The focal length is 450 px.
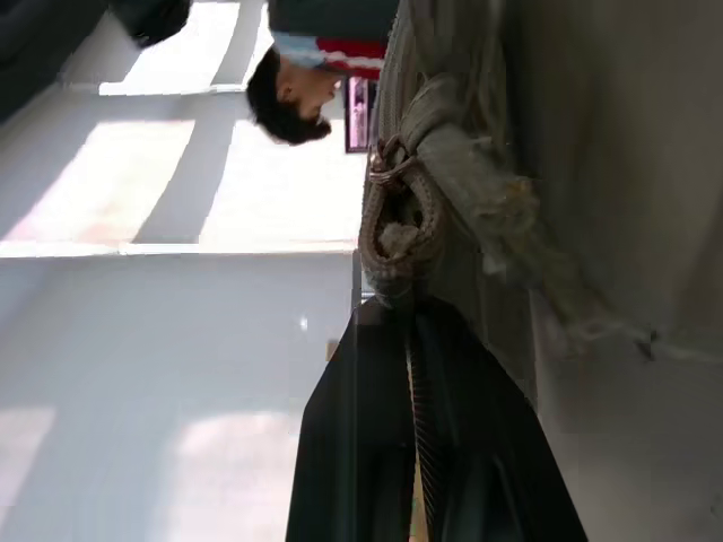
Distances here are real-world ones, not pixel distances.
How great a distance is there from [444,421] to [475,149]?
48mm

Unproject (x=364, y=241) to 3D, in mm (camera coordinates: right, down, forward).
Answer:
(1, -6, 82)

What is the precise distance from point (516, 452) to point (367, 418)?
21mm

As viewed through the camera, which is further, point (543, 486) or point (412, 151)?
point (412, 151)

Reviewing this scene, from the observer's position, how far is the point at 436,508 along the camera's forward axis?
66 mm

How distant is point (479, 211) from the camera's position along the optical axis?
7.6 cm

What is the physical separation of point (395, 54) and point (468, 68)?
1.7 cm

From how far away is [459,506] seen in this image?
0.062 metres

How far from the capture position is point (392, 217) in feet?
0.282

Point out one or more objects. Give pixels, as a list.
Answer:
- person (298, 97)

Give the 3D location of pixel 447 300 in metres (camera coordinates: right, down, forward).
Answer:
(0.017, 0.005, 0.086)

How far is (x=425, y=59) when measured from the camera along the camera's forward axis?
0.324 feet

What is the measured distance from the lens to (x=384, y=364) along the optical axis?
0.071 metres

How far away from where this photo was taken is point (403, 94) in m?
0.100

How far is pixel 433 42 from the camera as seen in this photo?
98mm
